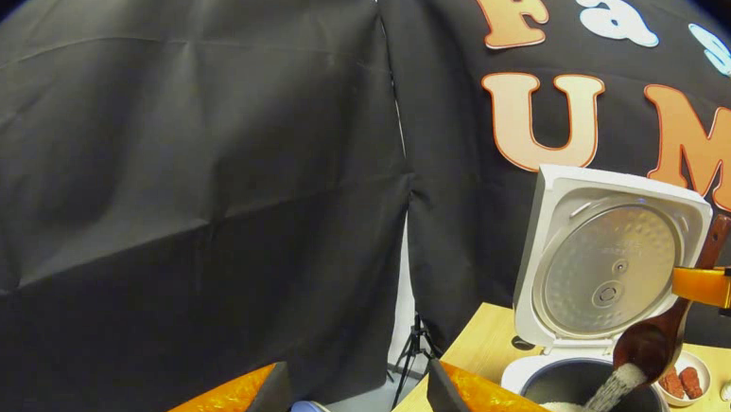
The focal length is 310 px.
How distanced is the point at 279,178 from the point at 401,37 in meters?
0.763

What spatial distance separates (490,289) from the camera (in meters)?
0.935

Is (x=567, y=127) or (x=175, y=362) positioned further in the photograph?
(x=567, y=127)

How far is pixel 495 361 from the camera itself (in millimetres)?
512

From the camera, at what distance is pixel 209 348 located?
48.2cm

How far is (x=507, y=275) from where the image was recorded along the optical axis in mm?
863

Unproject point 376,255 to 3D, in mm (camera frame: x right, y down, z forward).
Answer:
(36, 173, 926)

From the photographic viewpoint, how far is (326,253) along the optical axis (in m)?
0.747

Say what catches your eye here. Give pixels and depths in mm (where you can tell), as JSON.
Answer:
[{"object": "open white rice cooker", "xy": [586, 389], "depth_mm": 261}, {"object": "brown wooden spoon", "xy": [654, 339]}]

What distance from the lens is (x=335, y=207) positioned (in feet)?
2.508

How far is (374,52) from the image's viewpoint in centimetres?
88.5

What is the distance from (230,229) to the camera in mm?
521

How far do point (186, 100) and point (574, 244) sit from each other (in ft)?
2.027

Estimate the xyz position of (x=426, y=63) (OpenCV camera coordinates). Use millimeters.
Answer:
(207, -551, 909)

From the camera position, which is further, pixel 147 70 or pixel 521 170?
pixel 521 170

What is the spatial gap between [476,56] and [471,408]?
995mm

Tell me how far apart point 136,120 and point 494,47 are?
0.922 metres

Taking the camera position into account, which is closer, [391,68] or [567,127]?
[567,127]
